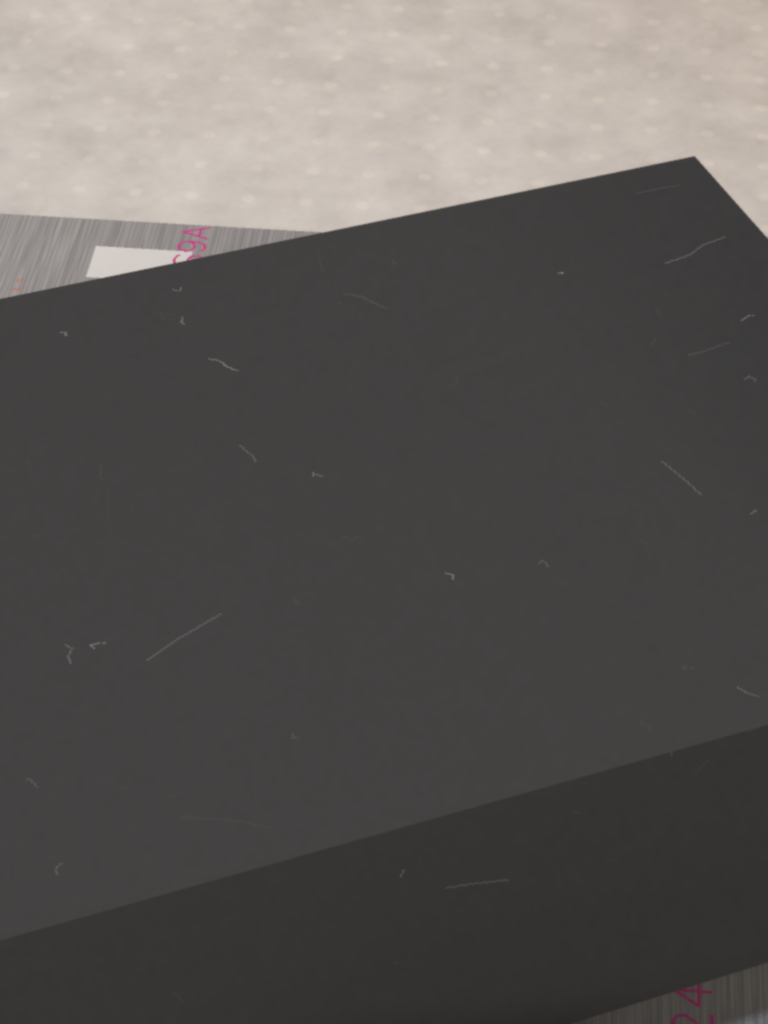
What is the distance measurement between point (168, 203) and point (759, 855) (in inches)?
68.51

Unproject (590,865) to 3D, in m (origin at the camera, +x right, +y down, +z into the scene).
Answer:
(0.041, 0.071, 0.480)

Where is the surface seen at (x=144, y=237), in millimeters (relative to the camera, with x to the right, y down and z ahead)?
(-74, -85, 740)

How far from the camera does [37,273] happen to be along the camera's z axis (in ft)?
2.379

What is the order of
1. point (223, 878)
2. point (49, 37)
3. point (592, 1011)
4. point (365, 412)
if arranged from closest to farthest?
1. point (223, 878)
2. point (592, 1011)
3. point (365, 412)
4. point (49, 37)

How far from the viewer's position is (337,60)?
2379 millimetres

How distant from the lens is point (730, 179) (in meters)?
2.218

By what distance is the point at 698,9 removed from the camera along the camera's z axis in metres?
2.463

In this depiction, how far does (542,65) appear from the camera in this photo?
237.4 cm

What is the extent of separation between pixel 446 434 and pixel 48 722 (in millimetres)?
121

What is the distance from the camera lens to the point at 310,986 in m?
0.471

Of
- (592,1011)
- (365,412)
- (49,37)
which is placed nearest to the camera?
(592,1011)

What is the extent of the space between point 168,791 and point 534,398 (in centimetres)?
14.4

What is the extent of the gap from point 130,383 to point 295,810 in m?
0.139

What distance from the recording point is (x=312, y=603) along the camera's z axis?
497 millimetres

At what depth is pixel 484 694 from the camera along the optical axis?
47.7 centimetres

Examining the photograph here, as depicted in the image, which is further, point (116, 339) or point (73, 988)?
point (116, 339)

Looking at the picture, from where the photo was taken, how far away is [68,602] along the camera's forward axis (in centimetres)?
49.7

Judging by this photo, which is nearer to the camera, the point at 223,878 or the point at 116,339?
the point at 223,878

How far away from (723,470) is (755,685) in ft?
0.222

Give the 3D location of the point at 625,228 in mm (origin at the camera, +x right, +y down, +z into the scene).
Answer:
(61, -72, 604)

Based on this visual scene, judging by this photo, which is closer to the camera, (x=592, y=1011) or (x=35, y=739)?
(x=35, y=739)

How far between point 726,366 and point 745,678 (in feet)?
0.342
